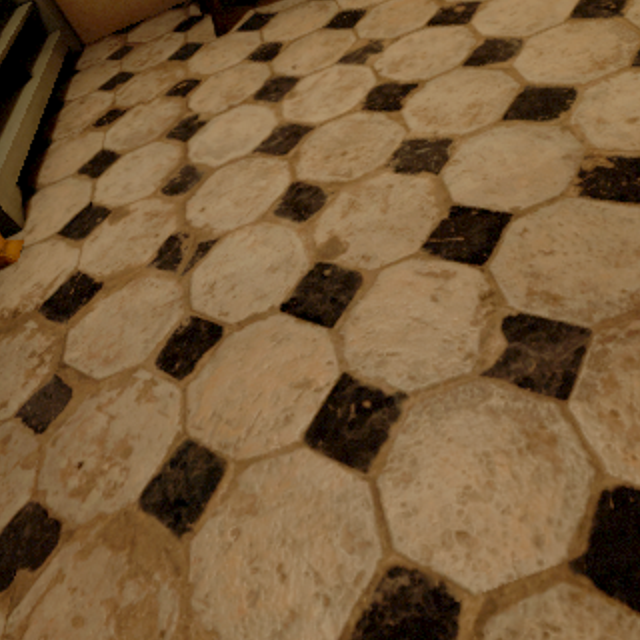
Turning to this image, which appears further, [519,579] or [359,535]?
[359,535]

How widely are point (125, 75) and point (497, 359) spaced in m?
1.86

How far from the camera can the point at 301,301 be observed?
3.91 ft

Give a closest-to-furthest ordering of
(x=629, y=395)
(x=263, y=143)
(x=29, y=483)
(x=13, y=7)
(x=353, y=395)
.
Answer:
(x=629, y=395), (x=353, y=395), (x=29, y=483), (x=263, y=143), (x=13, y=7)

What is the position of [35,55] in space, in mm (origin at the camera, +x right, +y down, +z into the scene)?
(-1088, -1016, 2323)

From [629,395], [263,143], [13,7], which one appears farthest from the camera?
[13,7]

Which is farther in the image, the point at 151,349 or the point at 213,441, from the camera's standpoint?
the point at 151,349

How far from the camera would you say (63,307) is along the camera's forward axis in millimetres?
1451

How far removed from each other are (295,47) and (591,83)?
3.18 ft

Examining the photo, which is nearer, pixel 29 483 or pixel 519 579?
pixel 519 579

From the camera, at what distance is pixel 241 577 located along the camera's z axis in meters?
0.92

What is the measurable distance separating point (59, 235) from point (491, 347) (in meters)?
1.18

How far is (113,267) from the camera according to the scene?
148 cm

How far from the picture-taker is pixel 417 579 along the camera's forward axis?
0.84 m

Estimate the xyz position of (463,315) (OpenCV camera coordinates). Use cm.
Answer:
(23, -2, 104)

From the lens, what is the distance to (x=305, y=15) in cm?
202

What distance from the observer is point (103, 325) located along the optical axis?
4.46 ft

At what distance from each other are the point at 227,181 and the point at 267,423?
707mm

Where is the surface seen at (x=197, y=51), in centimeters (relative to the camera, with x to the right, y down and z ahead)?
(-44, -96, 214)

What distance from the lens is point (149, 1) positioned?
2533mm

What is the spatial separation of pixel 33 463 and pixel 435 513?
2.34 feet

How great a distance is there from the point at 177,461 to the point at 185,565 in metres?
0.16

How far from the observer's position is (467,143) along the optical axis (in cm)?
130
